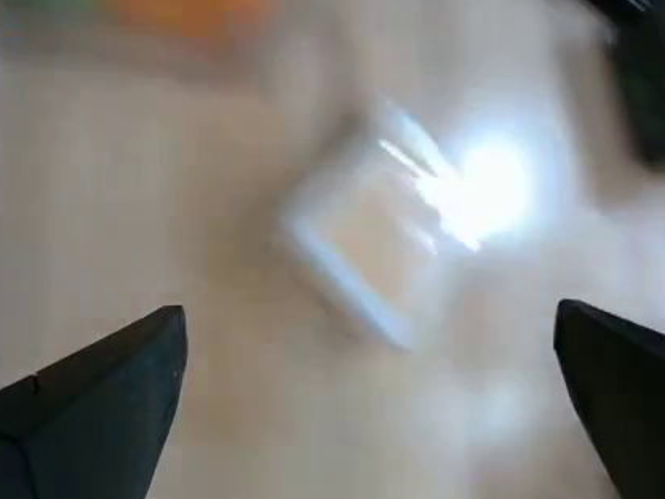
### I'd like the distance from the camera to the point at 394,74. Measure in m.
About 0.271 m.

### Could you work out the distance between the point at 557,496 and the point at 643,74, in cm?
About 32.8 cm.

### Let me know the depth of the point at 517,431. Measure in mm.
About 260 mm.

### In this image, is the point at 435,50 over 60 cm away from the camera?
No.

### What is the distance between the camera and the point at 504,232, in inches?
About 11.5 in.

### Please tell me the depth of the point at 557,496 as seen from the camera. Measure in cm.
About 26.6 cm.

